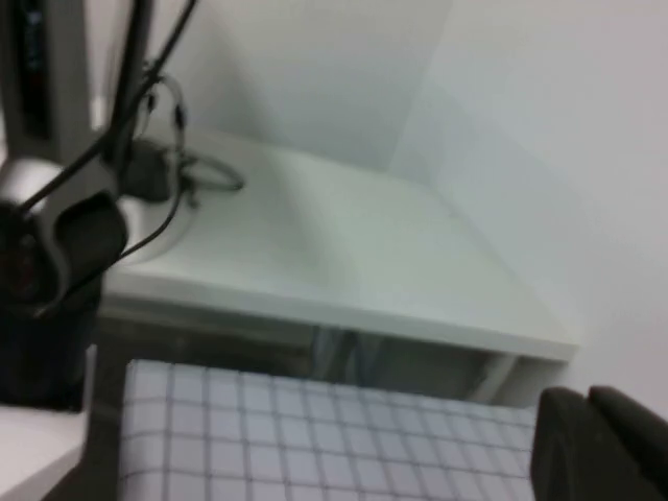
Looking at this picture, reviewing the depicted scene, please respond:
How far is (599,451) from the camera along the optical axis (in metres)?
0.09

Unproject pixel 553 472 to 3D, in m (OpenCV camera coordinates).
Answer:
(0.036, 0.034, 0.101)

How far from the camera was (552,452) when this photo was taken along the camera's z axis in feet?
0.34

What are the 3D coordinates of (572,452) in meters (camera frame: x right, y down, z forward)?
(0.035, 0.027, 0.089)

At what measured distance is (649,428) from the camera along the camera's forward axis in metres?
0.10

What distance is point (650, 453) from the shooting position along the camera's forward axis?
90mm

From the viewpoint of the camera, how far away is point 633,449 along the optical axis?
0.09m

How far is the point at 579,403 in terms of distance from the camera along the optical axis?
4.11 inches

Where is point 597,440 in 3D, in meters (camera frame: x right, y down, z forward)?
(0.039, 0.027, 0.092)

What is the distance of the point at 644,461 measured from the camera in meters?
0.09

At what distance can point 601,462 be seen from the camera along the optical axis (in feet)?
0.28

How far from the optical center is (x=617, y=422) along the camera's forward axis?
98 mm
